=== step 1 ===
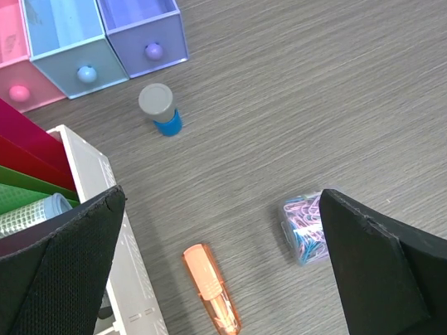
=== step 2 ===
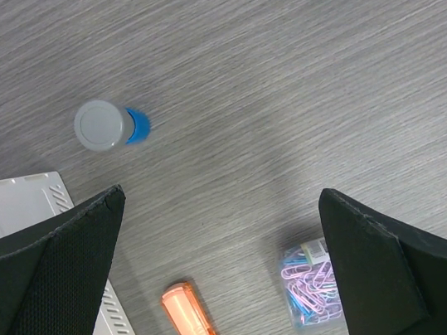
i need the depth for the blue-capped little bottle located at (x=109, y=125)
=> about 7.9 inches
